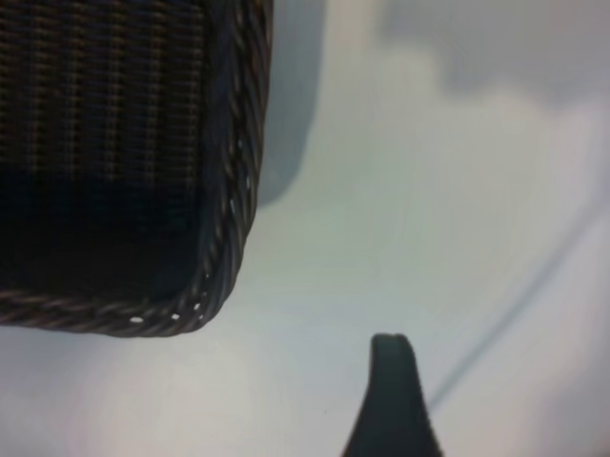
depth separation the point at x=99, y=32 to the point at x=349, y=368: 0.041 m
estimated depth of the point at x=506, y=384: 0.307 m
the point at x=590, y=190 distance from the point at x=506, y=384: 0.130 m
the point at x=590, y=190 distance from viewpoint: 0.302 m
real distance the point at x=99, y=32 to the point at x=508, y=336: 0.296 m
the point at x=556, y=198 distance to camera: 0.302 m
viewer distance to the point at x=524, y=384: 0.307 m
